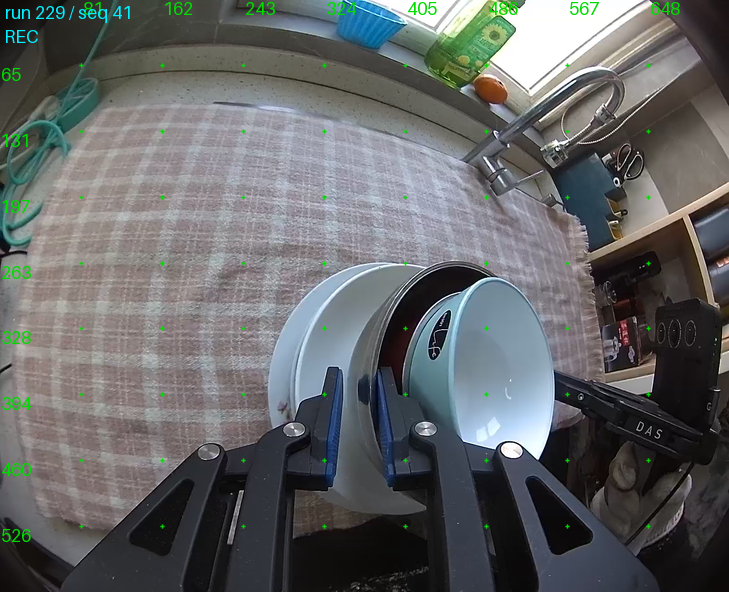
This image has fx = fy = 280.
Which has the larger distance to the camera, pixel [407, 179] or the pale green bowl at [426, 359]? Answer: pixel [407, 179]
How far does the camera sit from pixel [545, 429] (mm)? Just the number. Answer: 132
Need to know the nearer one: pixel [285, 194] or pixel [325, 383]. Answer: pixel [325, 383]
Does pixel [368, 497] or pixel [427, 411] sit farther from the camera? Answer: pixel [368, 497]
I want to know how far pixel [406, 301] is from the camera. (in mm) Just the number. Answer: 128
